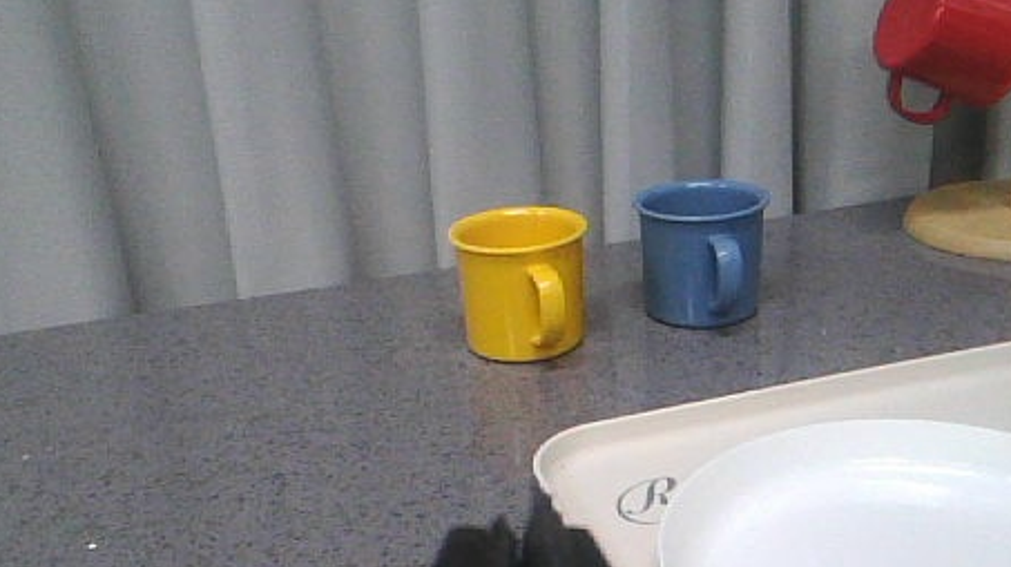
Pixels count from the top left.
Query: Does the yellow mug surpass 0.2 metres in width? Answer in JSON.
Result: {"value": false}
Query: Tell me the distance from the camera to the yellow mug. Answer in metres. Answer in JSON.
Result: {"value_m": 0.576}
